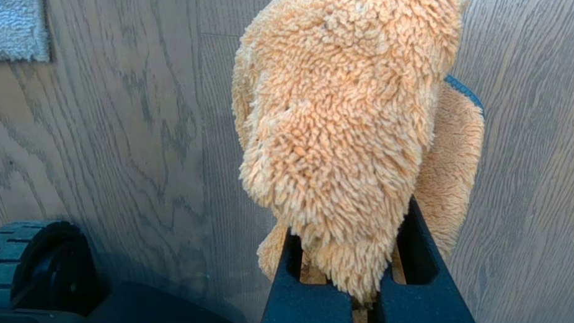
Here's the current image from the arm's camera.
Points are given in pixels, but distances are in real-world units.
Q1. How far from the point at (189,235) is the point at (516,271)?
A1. 0.429 m

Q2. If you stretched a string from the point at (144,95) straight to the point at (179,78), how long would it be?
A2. 0.045 m

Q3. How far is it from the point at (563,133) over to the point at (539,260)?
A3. 0.177 m

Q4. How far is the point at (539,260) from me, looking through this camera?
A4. 0.491 m

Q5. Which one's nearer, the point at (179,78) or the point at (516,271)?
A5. the point at (179,78)

